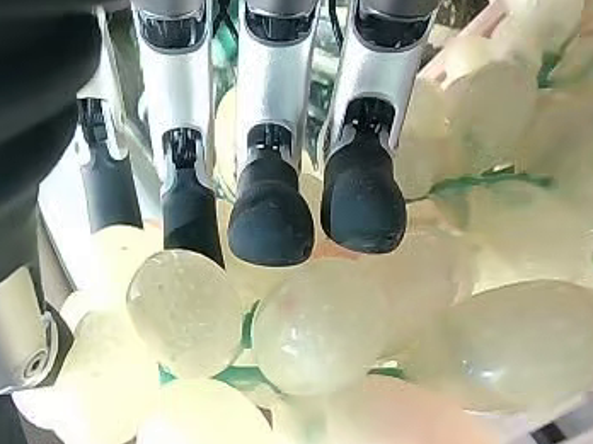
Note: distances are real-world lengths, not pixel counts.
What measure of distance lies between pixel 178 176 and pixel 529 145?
0.364 feet

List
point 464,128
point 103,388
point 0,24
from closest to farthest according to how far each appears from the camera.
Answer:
point 0,24, point 103,388, point 464,128

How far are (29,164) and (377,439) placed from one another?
85 mm

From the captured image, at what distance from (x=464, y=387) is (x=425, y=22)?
77 millimetres

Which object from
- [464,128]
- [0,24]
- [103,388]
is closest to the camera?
[0,24]

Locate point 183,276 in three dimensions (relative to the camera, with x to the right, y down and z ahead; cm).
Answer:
(-2.3, 1.1, 10.4)

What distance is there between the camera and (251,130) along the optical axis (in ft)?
0.450

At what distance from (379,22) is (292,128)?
0.104 ft

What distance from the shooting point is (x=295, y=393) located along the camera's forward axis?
0.375ft

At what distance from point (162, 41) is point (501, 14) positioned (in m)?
0.136

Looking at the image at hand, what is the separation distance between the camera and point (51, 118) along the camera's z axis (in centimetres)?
5.8

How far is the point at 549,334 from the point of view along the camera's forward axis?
11.6 cm

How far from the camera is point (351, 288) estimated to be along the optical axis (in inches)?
4.45

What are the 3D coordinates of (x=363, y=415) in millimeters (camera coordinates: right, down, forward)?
(14, 40, 109)

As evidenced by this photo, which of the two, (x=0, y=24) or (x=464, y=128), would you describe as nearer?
(x=0, y=24)

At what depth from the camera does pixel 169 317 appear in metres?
0.100

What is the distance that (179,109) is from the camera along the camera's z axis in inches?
5.13

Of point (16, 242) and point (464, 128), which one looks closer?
point (16, 242)

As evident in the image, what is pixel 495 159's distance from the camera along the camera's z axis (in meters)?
0.180

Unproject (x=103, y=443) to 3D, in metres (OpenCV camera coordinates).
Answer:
(-0.040, 0.046, 0.103)

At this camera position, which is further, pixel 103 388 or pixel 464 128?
pixel 464 128

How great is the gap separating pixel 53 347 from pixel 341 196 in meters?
0.063

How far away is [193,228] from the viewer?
0.415ft
